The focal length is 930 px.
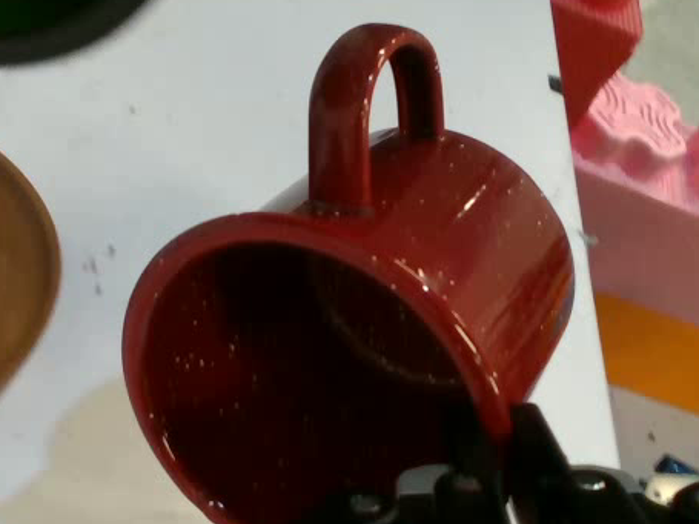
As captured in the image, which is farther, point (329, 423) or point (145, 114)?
point (145, 114)

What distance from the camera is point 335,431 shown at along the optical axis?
24.0cm

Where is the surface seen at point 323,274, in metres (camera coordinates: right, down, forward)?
(-0.007, 0.003, 0.256)

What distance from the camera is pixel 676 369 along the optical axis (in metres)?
1.232

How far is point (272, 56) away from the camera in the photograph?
0.488 metres

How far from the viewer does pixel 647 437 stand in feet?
4.130

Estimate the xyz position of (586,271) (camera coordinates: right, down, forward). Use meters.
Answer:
(0.121, 0.005, 0.481)

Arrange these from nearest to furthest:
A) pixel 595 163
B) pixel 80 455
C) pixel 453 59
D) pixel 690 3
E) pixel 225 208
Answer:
pixel 80 455
pixel 225 208
pixel 453 59
pixel 595 163
pixel 690 3

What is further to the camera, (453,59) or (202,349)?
(453,59)

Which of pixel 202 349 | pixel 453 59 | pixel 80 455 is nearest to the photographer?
pixel 202 349

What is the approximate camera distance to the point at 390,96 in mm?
507

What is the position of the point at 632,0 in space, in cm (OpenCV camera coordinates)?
(25.6, -23.7, 86.8)

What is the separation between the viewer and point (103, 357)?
0.339 metres

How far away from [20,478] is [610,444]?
0.808ft

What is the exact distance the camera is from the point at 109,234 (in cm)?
37.6

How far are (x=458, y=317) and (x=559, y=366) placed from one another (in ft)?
0.893

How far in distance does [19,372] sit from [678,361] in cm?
104.8

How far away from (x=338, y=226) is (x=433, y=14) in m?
0.429

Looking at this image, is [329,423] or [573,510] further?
[329,423]

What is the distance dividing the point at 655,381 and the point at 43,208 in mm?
1069

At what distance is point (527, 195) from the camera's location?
0.718 feet

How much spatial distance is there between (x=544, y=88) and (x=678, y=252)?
22.05 inches

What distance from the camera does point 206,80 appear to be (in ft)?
1.498
